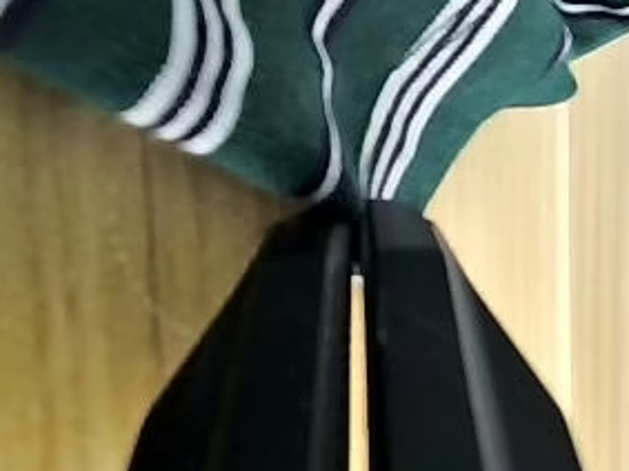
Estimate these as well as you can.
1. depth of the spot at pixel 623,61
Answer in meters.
From the look of it, the spot at pixel 623,61 is 0.209 meters from the camera.
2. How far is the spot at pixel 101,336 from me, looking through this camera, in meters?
From the viewpoint of this photo, the spot at pixel 101,336 is 0.088 meters away.
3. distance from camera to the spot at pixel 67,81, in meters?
The camera is separated from the spot at pixel 67,81 by 0.073 meters.
